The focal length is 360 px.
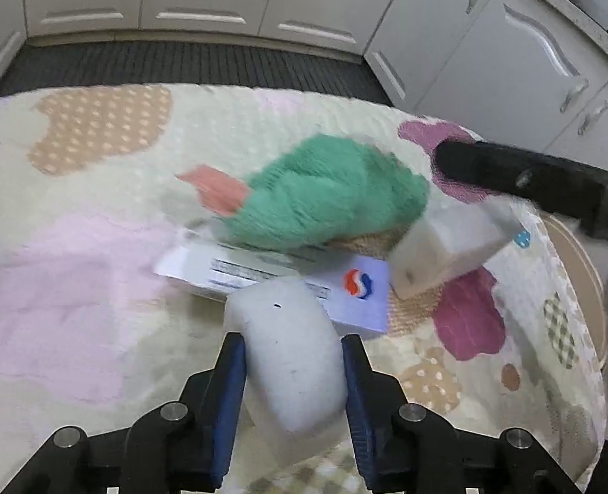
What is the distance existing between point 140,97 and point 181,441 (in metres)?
0.26

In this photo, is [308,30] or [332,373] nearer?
[332,373]

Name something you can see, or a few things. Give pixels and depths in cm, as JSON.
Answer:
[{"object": "white foam block", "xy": [292, 362], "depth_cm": 10.6}, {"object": "red-blue logo", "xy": [358, 283], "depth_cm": 19.7}, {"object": "patterned table cloth", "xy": [63, 298], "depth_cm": 15.8}]

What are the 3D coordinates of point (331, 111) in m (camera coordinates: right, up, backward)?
(0.025, 0.120, -0.304)

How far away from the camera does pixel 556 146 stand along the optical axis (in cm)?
65.4

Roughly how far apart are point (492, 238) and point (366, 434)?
166mm

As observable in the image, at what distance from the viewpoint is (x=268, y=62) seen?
1.21 meters

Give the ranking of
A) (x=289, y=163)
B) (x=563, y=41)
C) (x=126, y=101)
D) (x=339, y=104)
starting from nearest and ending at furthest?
(x=289, y=163)
(x=126, y=101)
(x=339, y=104)
(x=563, y=41)

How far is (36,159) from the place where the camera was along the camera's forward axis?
191mm

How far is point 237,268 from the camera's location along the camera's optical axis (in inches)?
6.90

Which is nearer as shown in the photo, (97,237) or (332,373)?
(332,373)

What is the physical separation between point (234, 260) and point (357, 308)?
0.226ft

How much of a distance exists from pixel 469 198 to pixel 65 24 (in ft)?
4.54

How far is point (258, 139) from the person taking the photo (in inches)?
10.12

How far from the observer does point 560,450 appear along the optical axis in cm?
19.9

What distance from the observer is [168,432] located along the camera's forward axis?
0.07 meters

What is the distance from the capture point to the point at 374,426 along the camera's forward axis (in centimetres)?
7.6

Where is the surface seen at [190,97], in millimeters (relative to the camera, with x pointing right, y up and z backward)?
(-89, 119, -260)
